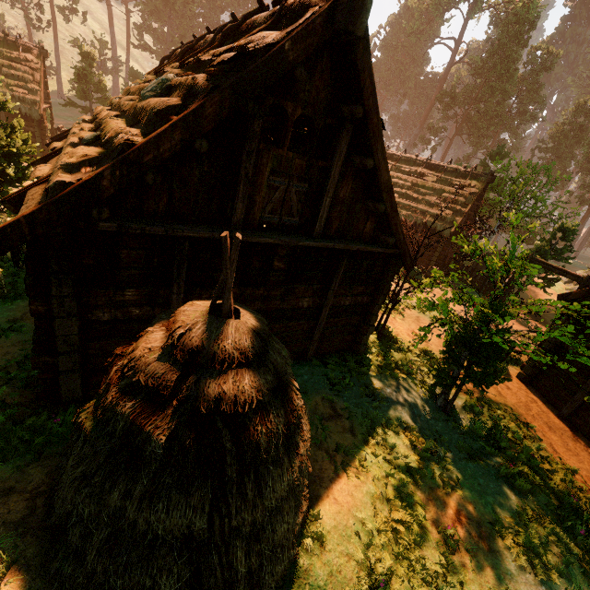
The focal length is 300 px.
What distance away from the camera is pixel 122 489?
9.08 ft

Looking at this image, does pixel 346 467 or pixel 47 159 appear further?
pixel 47 159

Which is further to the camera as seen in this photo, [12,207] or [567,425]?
[567,425]

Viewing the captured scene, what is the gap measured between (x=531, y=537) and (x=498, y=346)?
3800mm

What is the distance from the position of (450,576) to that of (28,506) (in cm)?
641

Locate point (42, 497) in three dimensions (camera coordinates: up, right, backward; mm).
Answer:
(-2595, -3233, -3783)

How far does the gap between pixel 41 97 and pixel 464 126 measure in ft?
196

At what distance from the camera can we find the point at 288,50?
4.52 m

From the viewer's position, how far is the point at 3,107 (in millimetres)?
9609

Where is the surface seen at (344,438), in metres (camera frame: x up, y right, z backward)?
(-3.20, 1.10, -6.59)

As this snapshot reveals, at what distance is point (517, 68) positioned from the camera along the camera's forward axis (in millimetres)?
43656

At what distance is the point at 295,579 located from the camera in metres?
3.89

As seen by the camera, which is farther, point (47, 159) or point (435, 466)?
point (47, 159)

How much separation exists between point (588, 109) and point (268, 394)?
68009mm

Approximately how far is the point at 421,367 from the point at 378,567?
7.17 meters

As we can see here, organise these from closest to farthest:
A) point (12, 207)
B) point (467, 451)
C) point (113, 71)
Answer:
point (12, 207), point (467, 451), point (113, 71)

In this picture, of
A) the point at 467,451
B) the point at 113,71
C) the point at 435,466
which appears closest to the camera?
the point at 435,466

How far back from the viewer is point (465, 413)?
349 inches

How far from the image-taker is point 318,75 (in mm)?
5461

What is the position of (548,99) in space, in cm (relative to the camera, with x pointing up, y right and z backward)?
(4777, 6193, -7194)

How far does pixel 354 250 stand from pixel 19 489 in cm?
744

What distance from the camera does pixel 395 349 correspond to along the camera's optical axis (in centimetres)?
1083

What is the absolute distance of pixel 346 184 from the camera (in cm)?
700
